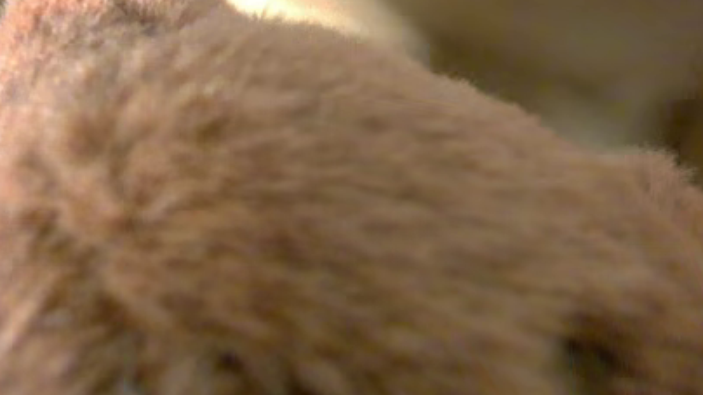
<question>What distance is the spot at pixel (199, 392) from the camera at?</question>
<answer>0.051m</answer>
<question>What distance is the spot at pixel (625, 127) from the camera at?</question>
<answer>0.175m</answer>
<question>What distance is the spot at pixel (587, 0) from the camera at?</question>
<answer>0.122m</answer>
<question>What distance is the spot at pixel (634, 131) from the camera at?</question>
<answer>0.175m</answer>
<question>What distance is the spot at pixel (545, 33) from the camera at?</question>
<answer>0.144m</answer>
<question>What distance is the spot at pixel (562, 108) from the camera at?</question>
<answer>0.177m</answer>
